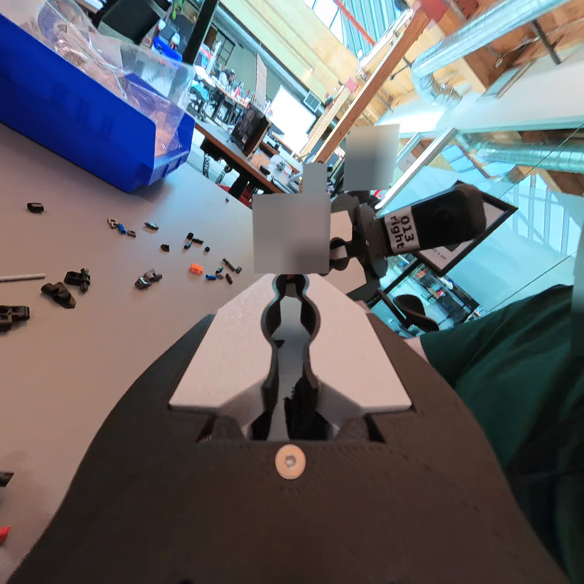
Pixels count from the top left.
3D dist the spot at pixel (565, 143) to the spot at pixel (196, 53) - 3.878m.
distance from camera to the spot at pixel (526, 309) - 0.327m.
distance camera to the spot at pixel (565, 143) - 2.733m.
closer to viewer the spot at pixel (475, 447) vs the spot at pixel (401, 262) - The spot at pixel (475, 447).
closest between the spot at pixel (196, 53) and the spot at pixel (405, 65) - The spot at pixel (196, 53).
